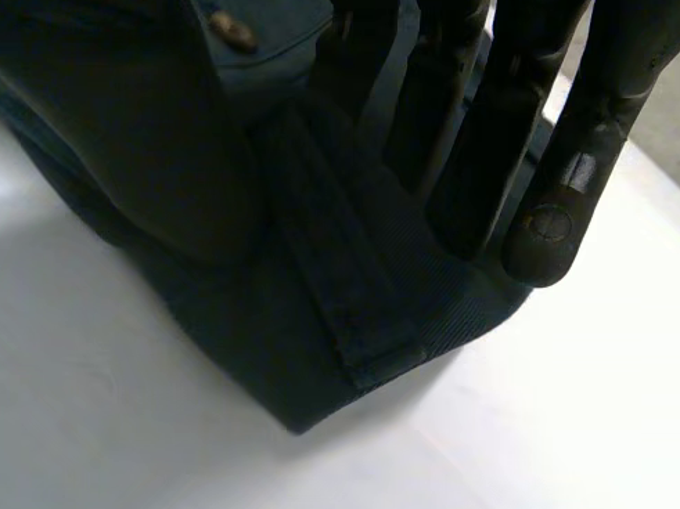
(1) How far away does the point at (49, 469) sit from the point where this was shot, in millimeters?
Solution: ~228 mm
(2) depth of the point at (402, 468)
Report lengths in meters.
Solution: ~0.279 m
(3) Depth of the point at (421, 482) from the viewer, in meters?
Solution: ~0.280 m
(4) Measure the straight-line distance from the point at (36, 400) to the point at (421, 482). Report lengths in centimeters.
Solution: ~18.6 cm
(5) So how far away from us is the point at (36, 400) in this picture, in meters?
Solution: ~0.233 m
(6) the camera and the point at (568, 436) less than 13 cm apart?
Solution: no
